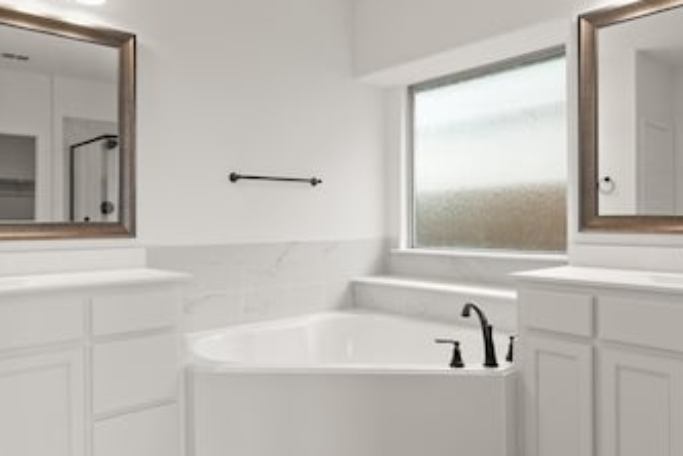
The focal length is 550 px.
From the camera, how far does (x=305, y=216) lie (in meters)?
3.19

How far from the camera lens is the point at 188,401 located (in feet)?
7.24

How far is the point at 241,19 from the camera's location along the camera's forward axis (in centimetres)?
290

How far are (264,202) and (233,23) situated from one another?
3.14 feet

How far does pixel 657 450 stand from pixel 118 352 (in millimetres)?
1895

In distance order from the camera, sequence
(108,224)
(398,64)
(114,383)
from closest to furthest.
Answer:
(114,383) < (108,224) < (398,64)

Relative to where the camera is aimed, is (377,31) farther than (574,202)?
Yes

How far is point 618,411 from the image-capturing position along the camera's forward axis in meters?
1.88

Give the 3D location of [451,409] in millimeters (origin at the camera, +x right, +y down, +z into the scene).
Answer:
(415, 695, 2108)

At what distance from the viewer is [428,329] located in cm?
294

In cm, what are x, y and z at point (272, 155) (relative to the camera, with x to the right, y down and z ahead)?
(-39, -41, 304)

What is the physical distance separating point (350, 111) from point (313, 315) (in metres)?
1.30

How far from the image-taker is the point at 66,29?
2306 millimetres

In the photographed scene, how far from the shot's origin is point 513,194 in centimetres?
314

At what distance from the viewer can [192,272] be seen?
269cm

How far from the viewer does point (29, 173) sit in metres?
2.21

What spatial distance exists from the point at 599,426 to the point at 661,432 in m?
0.20

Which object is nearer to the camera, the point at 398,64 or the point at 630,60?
the point at 630,60

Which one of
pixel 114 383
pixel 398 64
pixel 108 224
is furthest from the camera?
pixel 398 64

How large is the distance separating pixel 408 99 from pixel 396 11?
2.10 feet

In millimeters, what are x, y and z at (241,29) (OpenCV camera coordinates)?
(-539, -1060, 2897)

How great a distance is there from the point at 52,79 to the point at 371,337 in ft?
6.70

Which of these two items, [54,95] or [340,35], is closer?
[54,95]
